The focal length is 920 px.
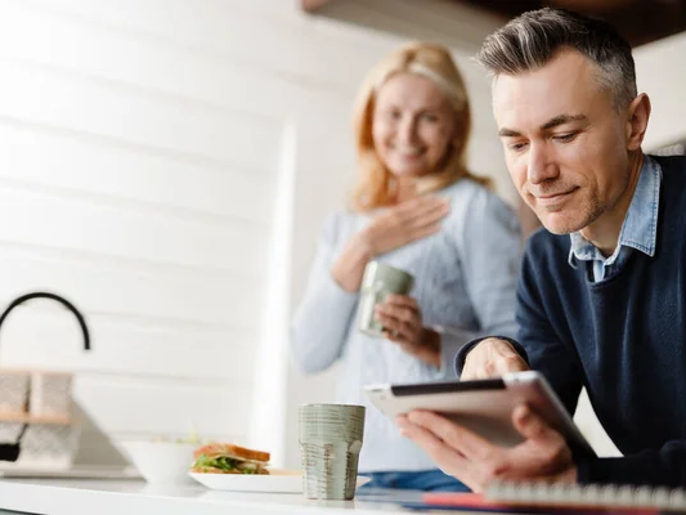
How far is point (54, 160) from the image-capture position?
251 cm

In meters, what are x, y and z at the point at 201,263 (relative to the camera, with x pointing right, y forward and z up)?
(-0.42, 2.73, -0.02)

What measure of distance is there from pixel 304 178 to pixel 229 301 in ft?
1.47

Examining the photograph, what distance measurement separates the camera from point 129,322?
259 cm

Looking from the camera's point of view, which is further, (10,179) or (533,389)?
(10,179)

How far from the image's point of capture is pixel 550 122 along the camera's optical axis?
3.39 feet

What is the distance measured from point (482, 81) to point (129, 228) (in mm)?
1398

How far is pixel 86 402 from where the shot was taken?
8.17ft

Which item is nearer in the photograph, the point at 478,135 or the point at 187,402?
the point at 187,402

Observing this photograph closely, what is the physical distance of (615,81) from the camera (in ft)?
3.52

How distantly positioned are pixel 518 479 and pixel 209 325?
2.00m

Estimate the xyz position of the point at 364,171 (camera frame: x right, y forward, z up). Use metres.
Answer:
(0.05, 2.20, 0.21)

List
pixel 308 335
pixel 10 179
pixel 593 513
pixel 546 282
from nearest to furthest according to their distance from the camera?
1. pixel 593 513
2. pixel 546 282
3. pixel 308 335
4. pixel 10 179

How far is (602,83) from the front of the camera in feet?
3.47

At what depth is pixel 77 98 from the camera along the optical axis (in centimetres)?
257

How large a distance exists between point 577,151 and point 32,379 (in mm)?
1592

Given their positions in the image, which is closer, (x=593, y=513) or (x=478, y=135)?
(x=593, y=513)

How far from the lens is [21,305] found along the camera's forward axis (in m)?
2.39

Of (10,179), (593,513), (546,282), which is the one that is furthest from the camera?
(10,179)

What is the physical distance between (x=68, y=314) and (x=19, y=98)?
60 cm

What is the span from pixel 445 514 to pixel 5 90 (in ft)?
6.80

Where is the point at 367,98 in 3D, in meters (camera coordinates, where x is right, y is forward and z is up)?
(0.06, 2.15, 0.37)

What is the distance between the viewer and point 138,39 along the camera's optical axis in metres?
2.68
